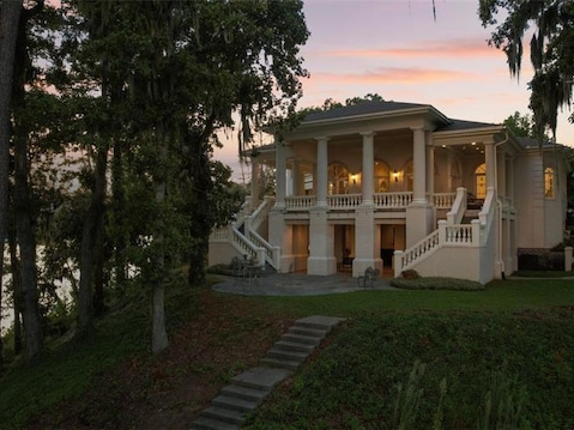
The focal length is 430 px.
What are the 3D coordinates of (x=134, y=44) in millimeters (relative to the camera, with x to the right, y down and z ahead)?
(-3125, -3504, 8992)

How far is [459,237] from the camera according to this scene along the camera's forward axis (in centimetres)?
1544

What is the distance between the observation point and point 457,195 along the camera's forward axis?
17.3 metres

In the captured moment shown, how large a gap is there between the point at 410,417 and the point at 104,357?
303 inches

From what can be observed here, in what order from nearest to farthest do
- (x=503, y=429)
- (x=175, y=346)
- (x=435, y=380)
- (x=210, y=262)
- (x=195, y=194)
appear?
(x=503, y=429), (x=435, y=380), (x=175, y=346), (x=195, y=194), (x=210, y=262)

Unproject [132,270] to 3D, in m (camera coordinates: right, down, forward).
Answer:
(-3.68, 1.32, 10.43)

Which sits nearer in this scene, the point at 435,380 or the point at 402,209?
the point at 435,380

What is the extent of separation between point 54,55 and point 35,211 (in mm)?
4508

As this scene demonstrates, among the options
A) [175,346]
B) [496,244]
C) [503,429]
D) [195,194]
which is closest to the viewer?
[503,429]

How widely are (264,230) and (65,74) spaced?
11617 mm

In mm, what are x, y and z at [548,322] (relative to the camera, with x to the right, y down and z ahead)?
(6185, 2552, 9982)

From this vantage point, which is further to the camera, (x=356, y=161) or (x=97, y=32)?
(x=356, y=161)

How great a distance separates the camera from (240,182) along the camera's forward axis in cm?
4442

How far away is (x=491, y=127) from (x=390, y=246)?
24.6 ft

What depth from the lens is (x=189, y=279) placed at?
1540cm

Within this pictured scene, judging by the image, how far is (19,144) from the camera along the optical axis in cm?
1150

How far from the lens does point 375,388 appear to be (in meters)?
7.75

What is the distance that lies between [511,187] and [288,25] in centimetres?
1479

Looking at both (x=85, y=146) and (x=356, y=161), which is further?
(x=356, y=161)

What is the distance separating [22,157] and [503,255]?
18434 millimetres

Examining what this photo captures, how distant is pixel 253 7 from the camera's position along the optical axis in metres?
11.6

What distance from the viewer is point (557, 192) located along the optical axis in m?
21.6

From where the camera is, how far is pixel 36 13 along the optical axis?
1109 cm
